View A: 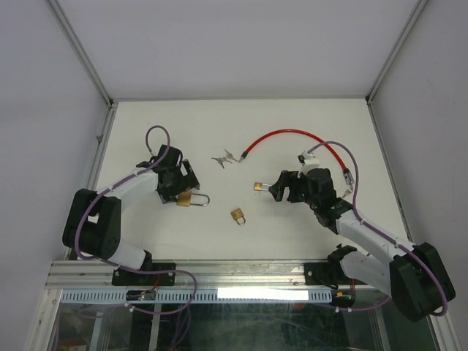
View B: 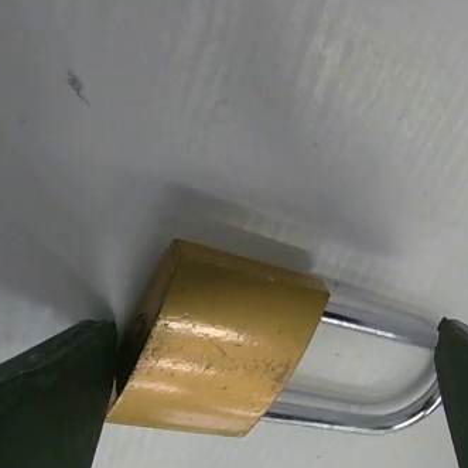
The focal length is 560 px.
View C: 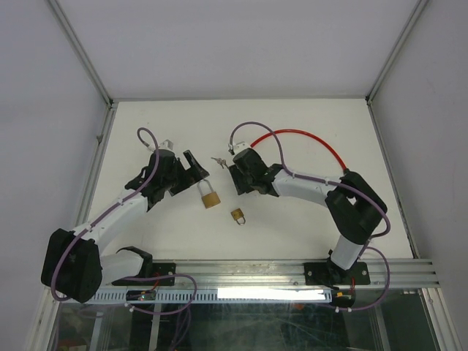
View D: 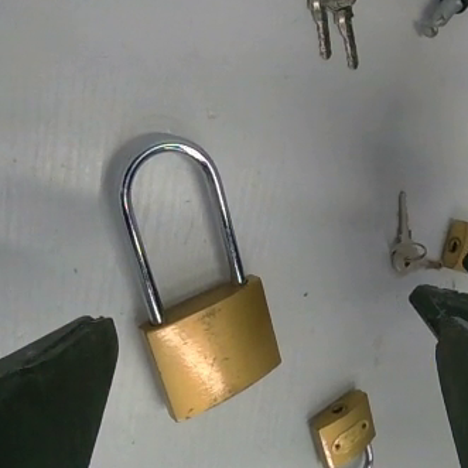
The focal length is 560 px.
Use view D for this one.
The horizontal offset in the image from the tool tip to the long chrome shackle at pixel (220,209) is 2.3 centimeters to the left.
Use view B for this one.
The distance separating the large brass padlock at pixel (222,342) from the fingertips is 1.7 centimeters.
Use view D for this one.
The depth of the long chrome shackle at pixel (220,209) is 23.4 centimeters.
